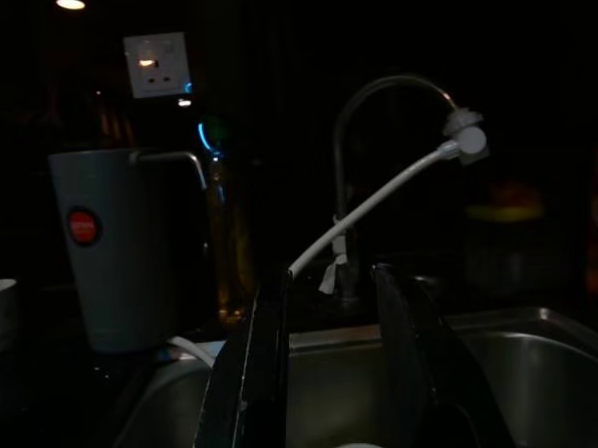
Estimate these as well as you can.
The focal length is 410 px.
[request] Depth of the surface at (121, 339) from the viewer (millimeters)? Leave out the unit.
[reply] 466
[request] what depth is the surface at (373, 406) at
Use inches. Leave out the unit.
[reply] 18
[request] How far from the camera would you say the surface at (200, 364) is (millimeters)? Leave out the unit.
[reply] 473
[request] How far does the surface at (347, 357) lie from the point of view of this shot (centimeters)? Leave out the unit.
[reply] 46
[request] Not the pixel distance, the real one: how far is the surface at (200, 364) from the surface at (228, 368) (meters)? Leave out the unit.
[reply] 0.44
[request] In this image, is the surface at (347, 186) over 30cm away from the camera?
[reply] Yes
